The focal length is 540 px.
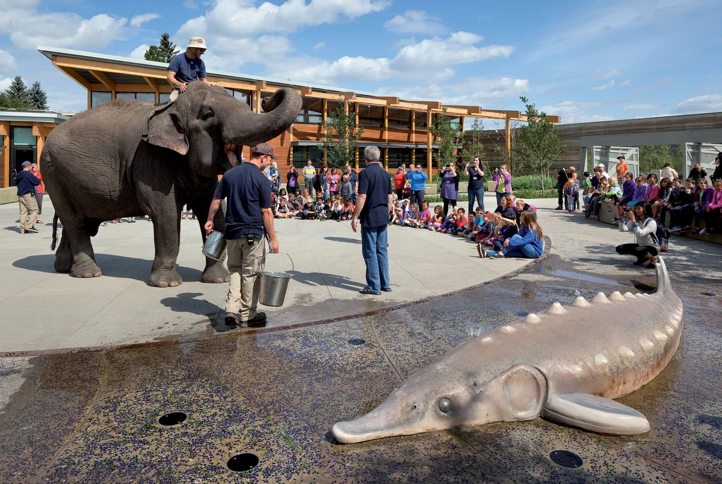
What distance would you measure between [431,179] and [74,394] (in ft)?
115

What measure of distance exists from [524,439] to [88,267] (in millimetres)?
6969

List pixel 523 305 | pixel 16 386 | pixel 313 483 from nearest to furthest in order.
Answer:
pixel 313 483, pixel 16 386, pixel 523 305

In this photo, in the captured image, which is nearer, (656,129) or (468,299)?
(468,299)

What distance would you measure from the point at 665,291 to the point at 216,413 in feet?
13.6

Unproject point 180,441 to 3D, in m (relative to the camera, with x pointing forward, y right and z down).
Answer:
(3.12, -1.05, 1.16)

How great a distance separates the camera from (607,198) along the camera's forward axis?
1609 centimetres

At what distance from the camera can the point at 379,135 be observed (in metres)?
37.5

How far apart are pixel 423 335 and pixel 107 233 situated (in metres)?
10.5

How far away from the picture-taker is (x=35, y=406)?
3629 mm

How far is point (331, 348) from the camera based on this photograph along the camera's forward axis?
4.78 metres

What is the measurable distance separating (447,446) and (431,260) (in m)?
6.43

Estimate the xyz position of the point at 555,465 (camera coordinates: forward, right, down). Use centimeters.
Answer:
(288, 104, 119)

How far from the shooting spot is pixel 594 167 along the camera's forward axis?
19766 mm

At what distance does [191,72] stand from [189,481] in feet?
20.3

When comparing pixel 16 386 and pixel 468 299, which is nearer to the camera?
pixel 16 386

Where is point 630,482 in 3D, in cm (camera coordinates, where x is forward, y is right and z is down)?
(271, 136, 121)

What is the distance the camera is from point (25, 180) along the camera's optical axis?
524 inches

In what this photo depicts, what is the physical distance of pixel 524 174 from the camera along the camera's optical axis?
41.6 metres

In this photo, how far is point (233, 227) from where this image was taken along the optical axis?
528cm

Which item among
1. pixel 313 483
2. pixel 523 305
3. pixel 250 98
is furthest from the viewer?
pixel 250 98

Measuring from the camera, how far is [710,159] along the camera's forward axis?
2136cm

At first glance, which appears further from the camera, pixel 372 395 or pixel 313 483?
pixel 372 395
